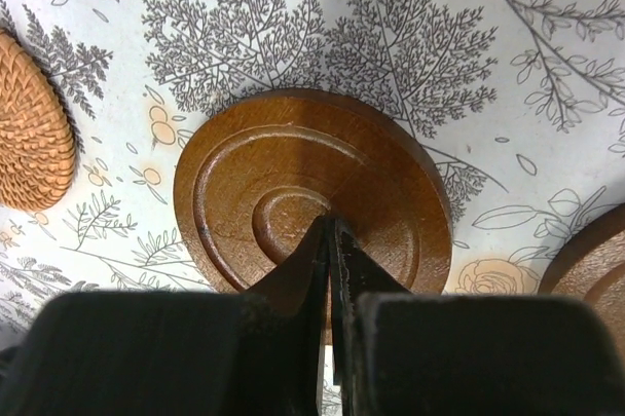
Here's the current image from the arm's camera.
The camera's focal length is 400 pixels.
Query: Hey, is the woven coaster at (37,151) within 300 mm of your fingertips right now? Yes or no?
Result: Yes.
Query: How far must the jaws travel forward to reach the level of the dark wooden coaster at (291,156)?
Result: Something like 0.4 in.
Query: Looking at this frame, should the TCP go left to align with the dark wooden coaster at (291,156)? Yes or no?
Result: Yes.
